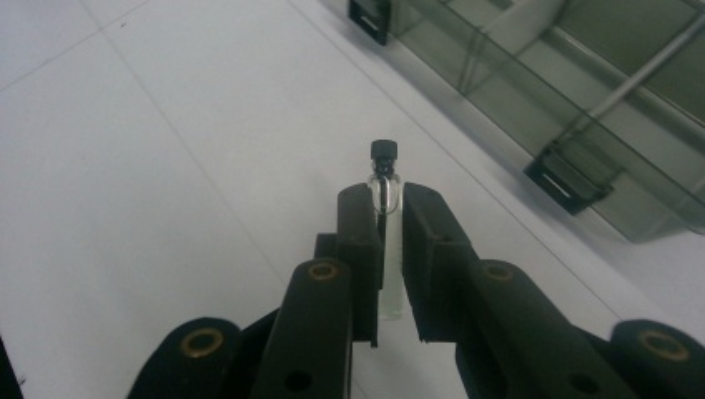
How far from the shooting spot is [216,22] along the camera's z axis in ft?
0.660

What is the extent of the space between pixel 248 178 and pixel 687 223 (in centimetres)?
16.3

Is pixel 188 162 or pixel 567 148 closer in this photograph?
pixel 567 148

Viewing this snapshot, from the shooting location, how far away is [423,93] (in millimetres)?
175

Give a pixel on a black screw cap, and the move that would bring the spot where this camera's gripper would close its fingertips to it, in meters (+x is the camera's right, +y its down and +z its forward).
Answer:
(383,150), offset (-0.001, -0.019, -0.020)

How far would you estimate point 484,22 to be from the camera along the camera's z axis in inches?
7.24

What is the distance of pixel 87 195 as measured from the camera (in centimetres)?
17.1

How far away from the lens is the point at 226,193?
16.6cm

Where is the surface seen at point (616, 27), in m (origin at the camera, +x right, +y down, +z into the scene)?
(0.115, -0.075, 0.156)

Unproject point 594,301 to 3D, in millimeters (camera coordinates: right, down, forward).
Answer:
(94, 40, 139)

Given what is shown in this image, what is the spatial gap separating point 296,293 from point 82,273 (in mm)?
147

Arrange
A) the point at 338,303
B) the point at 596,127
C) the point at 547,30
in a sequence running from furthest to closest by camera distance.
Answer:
the point at 547,30, the point at 596,127, the point at 338,303

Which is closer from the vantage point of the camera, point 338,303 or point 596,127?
point 338,303

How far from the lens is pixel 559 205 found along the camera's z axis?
5.97 inches

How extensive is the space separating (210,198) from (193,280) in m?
0.037

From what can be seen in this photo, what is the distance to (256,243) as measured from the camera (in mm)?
157

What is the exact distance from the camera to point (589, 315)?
13.7 centimetres

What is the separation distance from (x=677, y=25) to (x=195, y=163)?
20.8 cm
